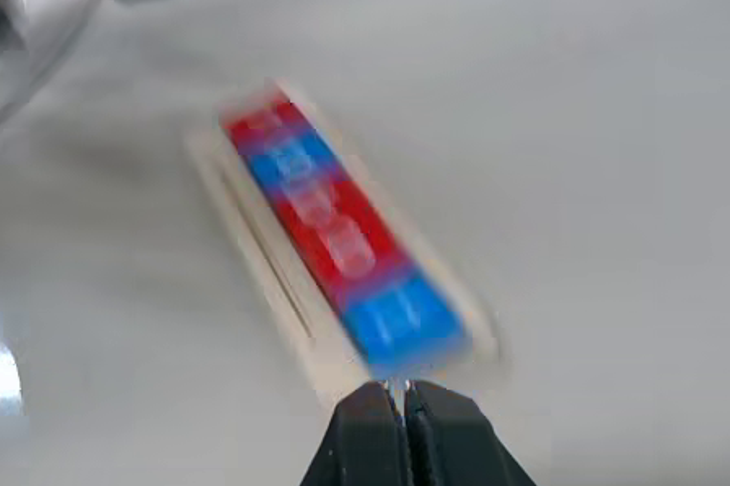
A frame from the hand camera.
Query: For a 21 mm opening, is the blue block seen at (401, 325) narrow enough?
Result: No
